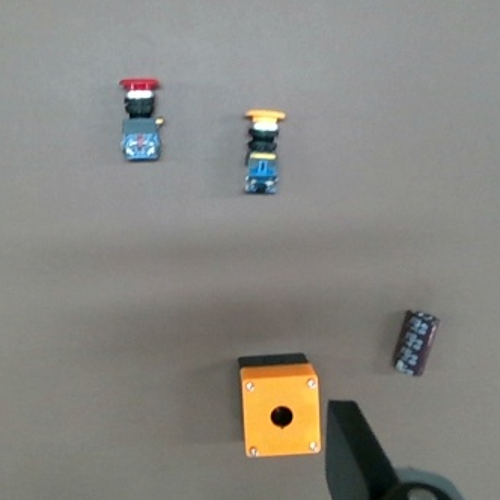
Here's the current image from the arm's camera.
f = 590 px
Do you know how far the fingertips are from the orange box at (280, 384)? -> 0.417 m
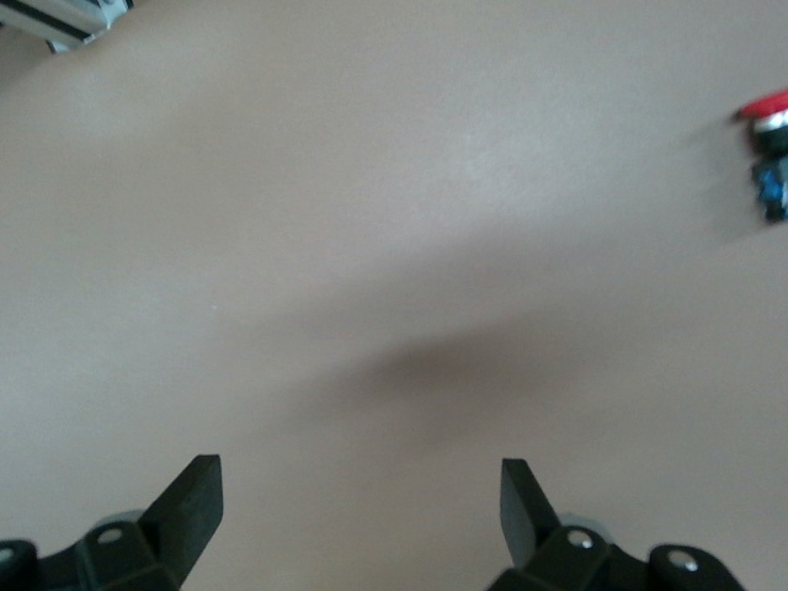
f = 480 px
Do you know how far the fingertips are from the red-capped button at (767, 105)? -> 0.316 m
